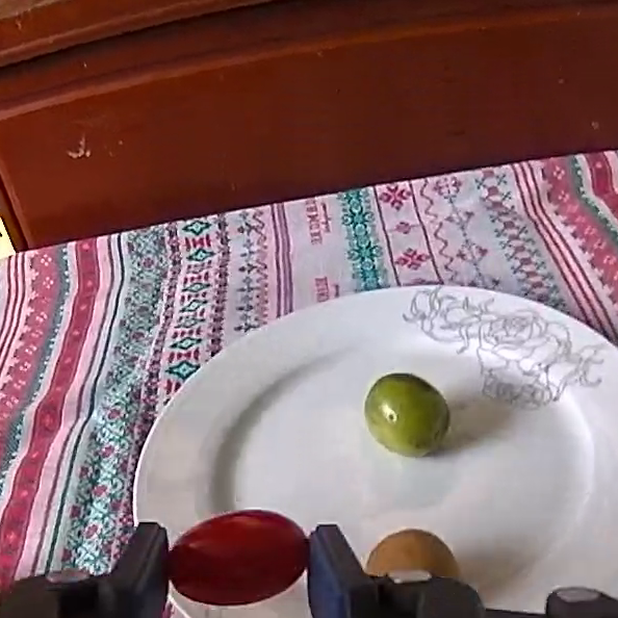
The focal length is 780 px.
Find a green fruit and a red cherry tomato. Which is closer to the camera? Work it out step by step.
Green fruit: at (409, 418), depth ≈ 28.2 cm
Red cherry tomato: at (241, 555), depth ≈ 13.7 cm
Compare the depths: 13.7 < 28.2
Closer: red cherry tomato
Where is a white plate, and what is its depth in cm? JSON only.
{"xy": [547, 485], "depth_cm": 26.5}
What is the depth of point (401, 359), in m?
0.341
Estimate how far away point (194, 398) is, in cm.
33.7
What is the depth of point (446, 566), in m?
0.227
